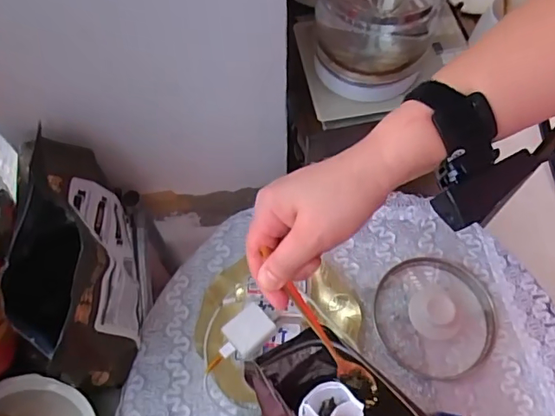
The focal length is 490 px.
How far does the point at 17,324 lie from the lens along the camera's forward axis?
0.464 meters

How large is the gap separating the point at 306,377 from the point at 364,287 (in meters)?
0.277

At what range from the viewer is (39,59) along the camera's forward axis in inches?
21.44

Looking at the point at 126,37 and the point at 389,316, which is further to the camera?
the point at 389,316

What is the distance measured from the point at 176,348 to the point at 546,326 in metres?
0.470

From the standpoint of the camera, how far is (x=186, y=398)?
0.601m

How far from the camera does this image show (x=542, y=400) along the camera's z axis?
594 mm

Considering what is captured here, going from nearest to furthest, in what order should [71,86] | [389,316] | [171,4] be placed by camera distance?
1. [171,4]
2. [71,86]
3. [389,316]

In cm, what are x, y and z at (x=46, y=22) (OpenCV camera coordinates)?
(-24.1, -19.3, 51.1)

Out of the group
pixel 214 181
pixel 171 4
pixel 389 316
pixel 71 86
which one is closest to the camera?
pixel 171 4

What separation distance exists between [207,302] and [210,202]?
0.246 metres

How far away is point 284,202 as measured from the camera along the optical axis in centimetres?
32.7

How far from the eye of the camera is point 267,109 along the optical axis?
2.204 ft

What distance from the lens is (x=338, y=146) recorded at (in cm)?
61.2

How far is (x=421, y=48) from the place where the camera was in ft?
2.014

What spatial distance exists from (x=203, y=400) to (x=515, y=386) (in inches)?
14.97

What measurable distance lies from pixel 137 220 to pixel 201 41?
0.971ft

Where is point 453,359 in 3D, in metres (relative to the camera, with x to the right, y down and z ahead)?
(0.220, 0.190, 0.621)

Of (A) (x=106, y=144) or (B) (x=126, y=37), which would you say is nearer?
(B) (x=126, y=37)

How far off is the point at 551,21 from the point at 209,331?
47.5cm

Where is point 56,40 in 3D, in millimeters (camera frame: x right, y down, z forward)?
(-239, -182, 530)

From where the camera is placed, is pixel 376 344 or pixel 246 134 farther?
pixel 246 134

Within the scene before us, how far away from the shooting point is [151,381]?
60.3cm
